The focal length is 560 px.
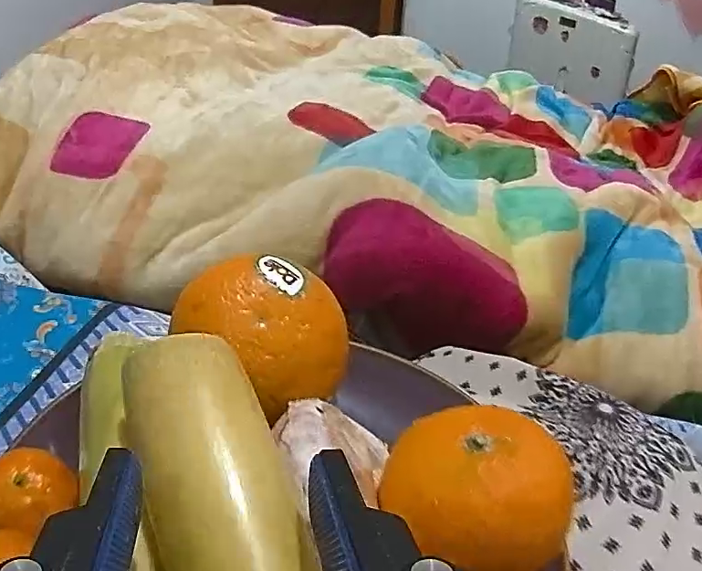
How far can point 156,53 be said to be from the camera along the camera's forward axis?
24.40 inches

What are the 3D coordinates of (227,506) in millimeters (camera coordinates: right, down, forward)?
(-26, 49, 117)

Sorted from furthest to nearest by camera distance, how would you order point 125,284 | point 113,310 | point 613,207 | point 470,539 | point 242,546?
point 613,207 > point 125,284 > point 113,310 > point 470,539 > point 242,546

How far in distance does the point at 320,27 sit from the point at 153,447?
0.880 meters

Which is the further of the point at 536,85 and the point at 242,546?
the point at 536,85

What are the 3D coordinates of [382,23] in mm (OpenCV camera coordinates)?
(147, -912, 1839)

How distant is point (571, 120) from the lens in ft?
2.836

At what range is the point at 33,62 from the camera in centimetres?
59.8

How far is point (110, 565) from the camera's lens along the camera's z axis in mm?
76

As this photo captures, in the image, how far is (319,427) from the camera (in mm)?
162

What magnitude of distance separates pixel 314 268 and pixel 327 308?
208mm

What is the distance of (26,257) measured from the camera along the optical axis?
1.575ft

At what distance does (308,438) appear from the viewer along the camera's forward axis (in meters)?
0.155

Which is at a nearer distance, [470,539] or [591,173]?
[470,539]

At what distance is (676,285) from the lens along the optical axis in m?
0.438

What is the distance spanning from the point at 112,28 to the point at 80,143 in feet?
0.774

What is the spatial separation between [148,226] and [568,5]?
1.472 m

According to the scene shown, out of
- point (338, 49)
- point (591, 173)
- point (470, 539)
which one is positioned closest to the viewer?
point (470, 539)

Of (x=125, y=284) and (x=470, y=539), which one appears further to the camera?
(x=125, y=284)

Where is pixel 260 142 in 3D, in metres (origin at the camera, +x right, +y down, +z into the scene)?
(-0.079, -0.130, 0.500)

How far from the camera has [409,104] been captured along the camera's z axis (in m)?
0.723

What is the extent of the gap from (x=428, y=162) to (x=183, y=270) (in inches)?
9.45
